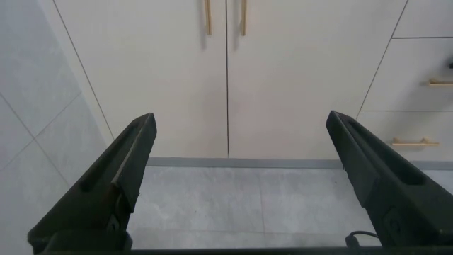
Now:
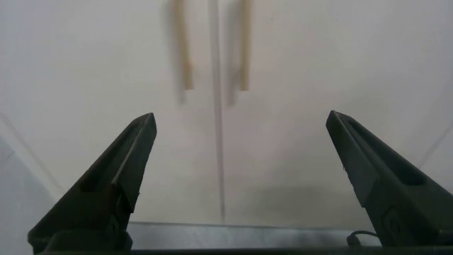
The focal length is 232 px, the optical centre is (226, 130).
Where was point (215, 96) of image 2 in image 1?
[225, 42]
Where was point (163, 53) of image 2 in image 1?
[196, 12]
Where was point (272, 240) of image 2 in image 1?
[265, 174]
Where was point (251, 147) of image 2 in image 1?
[248, 82]
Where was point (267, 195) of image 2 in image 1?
[260, 125]
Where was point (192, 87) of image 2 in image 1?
[210, 33]
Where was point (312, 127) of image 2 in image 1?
[288, 65]
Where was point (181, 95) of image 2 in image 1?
[203, 40]
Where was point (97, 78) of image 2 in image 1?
[153, 29]
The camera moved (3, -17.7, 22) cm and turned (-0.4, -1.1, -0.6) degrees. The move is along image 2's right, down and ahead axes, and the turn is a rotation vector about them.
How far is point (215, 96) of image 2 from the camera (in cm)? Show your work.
Match in image 1: (225, 42)
Lens distortion: small
With the camera's turn undone = (225, 42) rotated by (0.4, 1.1, 0.6) degrees = (230, 40)
Parallax in y = 40 - 96 = -56 px
Pixels from centre = 40 - 130 = -90 px
Depth = (focal length · move down - pixels from centre · move ahead) / parallax = (232 · (-17.7) - (-90) · 22) / (-56) = (-4106.4 - (-1980)) / (-56) = -2126.4 / (-56) = 38.0 cm
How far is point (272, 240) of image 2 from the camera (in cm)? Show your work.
Match in image 1: (265, 174)
Lens distortion: small
With the camera's turn undone = (265, 174) rotated by (0.4, 1.1, 0.6) degrees = (269, 173)
Parallax in y = 173 - 240 = -67 px
Pixels from centre = 173 - 130 = 43 px
Depth = (focal length · move down - pixels from centre · move ahead) / parallax = (232 · (-17.7) - 43 · 22) / (-67) = (-4106.4 - 946) / (-67) = -5052.4 / (-67) = 75.4 cm
